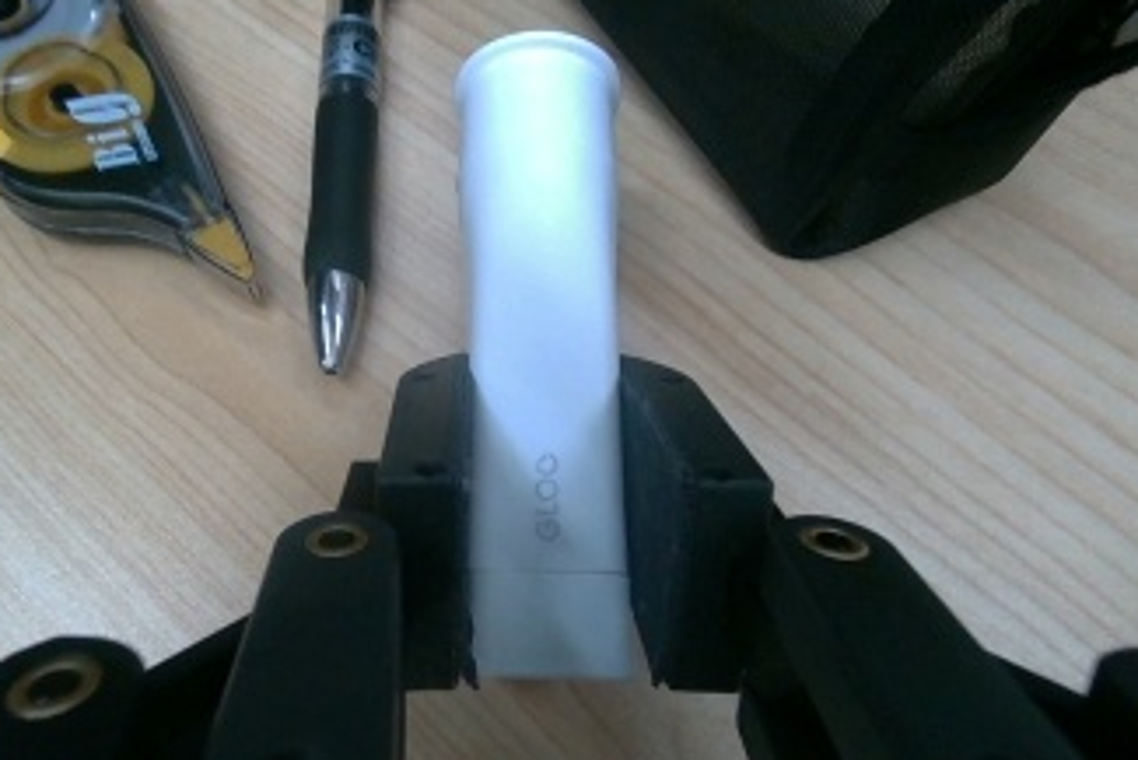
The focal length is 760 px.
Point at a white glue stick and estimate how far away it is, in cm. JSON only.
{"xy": [537, 299], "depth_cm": 9.6}
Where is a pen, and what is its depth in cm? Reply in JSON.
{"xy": [348, 162], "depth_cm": 13.5}
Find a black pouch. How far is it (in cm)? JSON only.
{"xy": [863, 89], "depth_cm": 10.5}
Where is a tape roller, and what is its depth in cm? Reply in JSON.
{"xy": [57, 110], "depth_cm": 13.5}
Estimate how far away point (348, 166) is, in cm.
13.5
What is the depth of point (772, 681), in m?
0.073
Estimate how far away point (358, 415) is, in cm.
12.7
